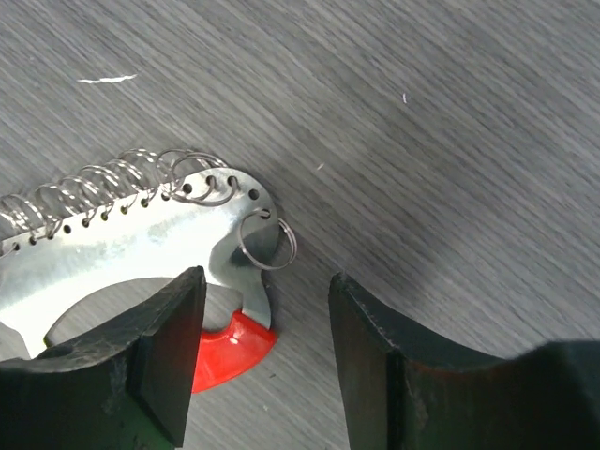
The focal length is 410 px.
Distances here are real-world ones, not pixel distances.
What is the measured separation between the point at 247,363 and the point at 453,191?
102 mm

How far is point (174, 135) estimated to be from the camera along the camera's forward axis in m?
0.154

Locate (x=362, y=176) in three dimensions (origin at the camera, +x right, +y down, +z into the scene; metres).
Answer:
(0.022, -0.017, 0.146)

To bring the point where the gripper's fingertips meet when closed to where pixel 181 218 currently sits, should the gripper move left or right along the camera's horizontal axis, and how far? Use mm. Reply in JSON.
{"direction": "left", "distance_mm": 34}

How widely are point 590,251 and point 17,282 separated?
23.2 centimetres

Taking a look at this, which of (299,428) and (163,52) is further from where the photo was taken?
(299,428)

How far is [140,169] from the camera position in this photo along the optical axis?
0.159 meters

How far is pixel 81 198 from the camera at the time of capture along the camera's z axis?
6.55 inches

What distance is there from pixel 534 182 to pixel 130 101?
0.148 metres

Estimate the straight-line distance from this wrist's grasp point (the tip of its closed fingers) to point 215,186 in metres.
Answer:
0.040

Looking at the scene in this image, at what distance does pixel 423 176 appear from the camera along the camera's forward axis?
0.142m

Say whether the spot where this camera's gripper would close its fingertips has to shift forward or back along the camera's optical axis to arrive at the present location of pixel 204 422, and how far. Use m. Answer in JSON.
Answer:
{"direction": "forward", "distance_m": 0.029}

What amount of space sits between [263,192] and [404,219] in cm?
5.2

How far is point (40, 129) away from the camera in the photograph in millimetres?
164

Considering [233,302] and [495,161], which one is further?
[233,302]

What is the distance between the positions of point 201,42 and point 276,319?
0.109 m

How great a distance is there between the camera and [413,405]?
2.35 inches

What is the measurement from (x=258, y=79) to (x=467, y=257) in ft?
0.318

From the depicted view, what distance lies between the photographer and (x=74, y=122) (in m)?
0.161

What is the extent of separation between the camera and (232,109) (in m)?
0.149

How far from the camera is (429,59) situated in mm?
135

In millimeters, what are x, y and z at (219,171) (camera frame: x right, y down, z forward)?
(-30, -20, 152)

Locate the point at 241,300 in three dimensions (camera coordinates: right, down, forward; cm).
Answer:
(-2.4, 3.1, 16.3)

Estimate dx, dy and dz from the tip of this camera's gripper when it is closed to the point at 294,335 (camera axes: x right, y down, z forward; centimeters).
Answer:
(1.1, 2.4, 1.3)
